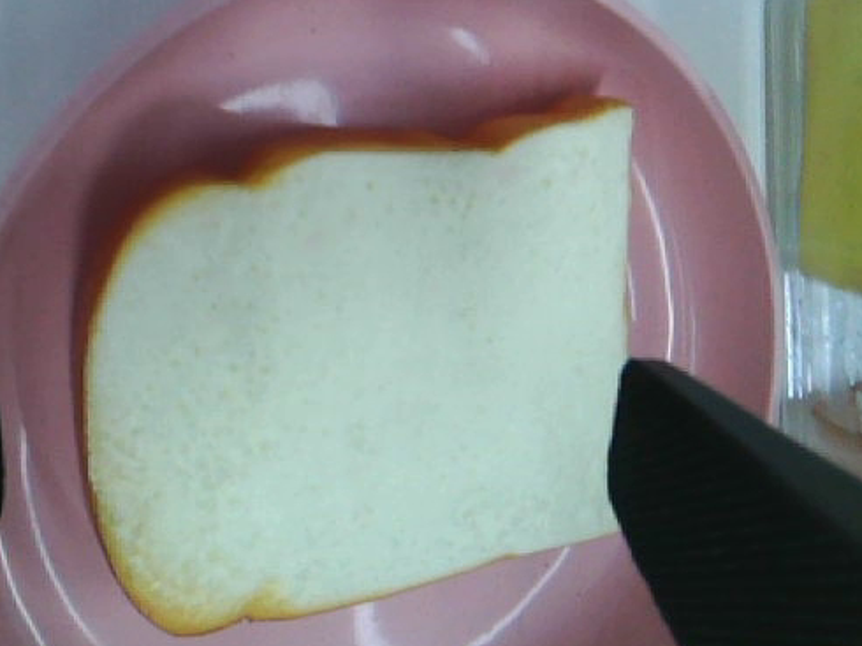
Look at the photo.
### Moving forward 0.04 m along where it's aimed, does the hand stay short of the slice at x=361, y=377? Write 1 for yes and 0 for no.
1

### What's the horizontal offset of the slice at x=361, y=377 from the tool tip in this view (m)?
right by 0.013 m

